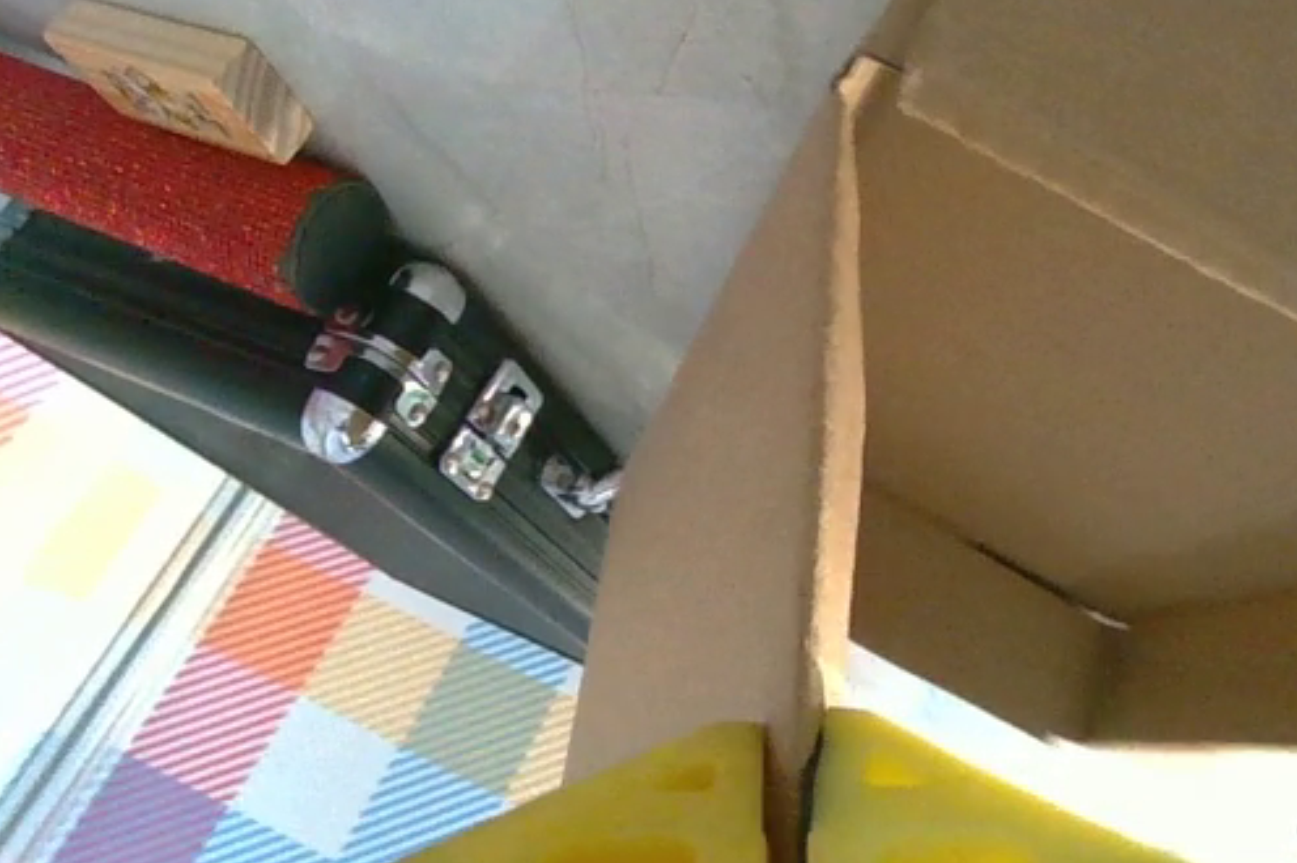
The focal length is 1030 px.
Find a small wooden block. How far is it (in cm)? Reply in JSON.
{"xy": [197, 82], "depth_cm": 23.5}
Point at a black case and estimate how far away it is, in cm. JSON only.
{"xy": [220, 367], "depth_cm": 29.3}
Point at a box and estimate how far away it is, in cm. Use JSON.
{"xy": [1146, 370], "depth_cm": 18.4}
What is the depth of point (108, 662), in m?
0.74
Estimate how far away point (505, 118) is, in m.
0.22
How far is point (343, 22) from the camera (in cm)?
21.1
